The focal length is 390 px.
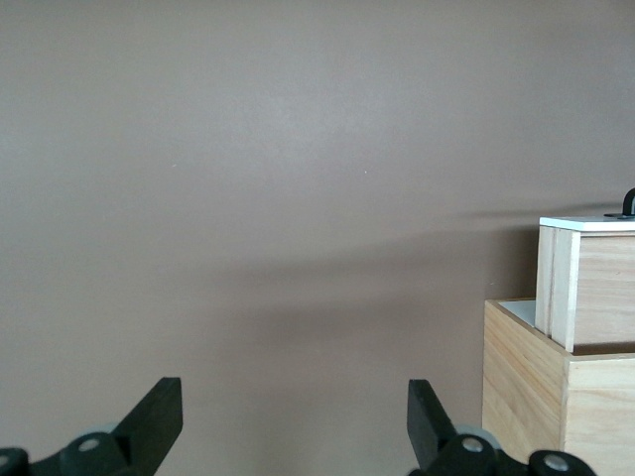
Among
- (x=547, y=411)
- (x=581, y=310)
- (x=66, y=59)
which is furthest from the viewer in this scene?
(x=66, y=59)

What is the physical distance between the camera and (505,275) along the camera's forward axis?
58.0 cm

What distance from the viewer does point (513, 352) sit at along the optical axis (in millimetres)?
500

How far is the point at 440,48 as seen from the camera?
0.52 m

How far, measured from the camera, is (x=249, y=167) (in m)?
0.55

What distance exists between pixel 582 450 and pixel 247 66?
606 mm

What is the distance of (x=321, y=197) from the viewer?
0.56 m

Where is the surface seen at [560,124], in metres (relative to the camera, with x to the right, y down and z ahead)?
(0.342, -0.168, 0.544)

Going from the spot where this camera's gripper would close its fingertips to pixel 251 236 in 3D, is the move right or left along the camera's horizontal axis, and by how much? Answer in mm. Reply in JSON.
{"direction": "left", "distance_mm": 91}

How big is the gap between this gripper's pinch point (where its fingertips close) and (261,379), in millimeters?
470

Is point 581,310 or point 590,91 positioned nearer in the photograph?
point 581,310

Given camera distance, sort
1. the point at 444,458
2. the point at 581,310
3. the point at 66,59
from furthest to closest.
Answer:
the point at 66,59 → the point at 581,310 → the point at 444,458

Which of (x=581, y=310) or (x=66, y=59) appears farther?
(x=66, y=59)

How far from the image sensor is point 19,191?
1.797 feet

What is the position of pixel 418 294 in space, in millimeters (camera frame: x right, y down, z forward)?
(148, 78, 582)

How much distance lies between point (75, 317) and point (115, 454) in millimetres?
579

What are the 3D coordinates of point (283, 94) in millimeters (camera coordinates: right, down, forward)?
(-52, -205, 532)

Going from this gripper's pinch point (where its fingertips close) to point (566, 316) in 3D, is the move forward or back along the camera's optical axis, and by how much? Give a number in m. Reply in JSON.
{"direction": "forward", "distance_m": 0.253}

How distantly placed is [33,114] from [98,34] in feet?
0.48

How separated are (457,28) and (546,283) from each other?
0.36 m

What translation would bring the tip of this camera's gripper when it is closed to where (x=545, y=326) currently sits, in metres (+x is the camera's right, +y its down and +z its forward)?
(0.275, 0.037, 0.286)

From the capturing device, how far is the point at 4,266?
0.56 m

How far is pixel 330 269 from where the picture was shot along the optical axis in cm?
57.4

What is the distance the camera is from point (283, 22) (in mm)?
516

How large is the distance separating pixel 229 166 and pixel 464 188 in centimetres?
34.1

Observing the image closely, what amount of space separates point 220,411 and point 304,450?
15.1 centimetres

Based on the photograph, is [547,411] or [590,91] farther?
[590,91]
